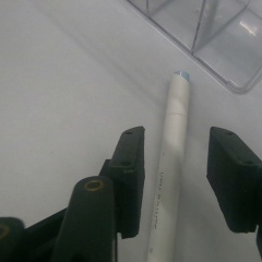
- I'm trying to tell which is farther from the camera, the spot at 204,210 or the spot at 72,118.
- the spot at 72,118
- i need the depth for the spot at 14,69
- around 160 mm
- In three-dimensional space, how far apart are the white pen at 172,164 and the spot at 195,62?
- around 72 mm
- Is the spot at 195,62 nearer to the point the photo was taken from than the white pen at 172,164? (Y/N)
- N
- Work out how far the spot at 221,116 is from the camera's viewpoint.
- around 140 mm
- Estimate how far from the lens the spot at 216,24 is.
- around 160 mm
